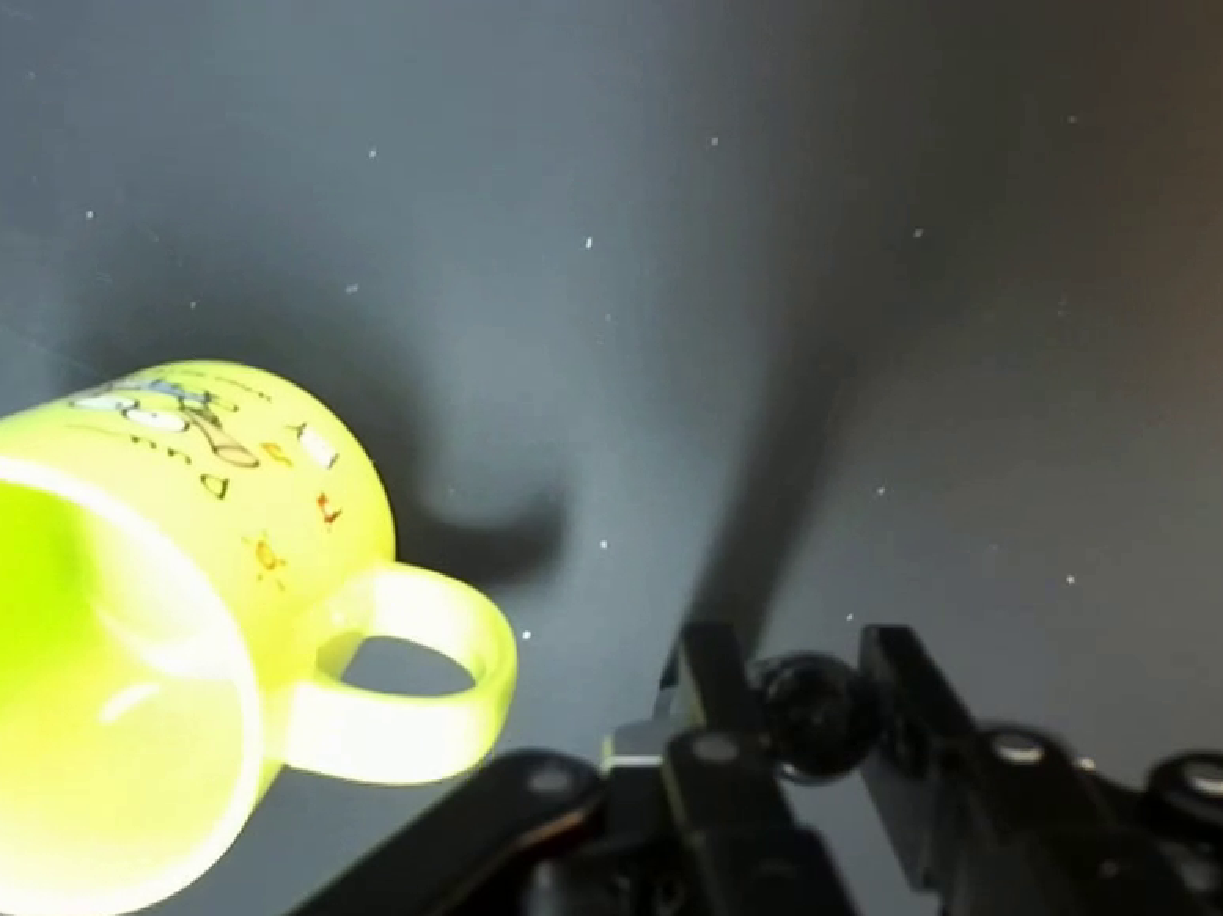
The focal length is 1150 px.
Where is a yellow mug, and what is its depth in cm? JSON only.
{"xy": [71, 599], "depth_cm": 27.5}
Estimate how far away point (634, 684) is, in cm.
28.5
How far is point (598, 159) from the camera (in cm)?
24.4
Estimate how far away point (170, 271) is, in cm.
25.9
